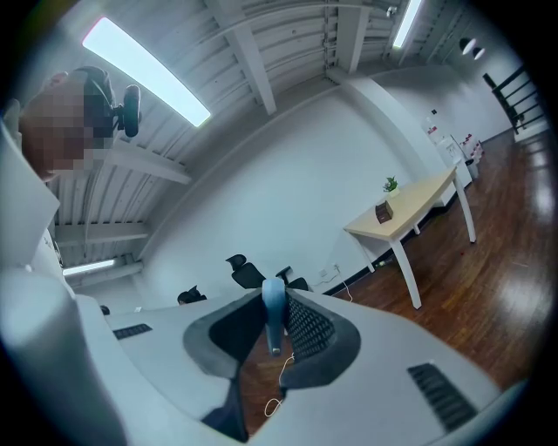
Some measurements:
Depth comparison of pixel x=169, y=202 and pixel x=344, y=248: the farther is pixel x=169, y=202.
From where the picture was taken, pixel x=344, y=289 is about 1.54 m away.
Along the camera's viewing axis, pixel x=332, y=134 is 1.53 m out.
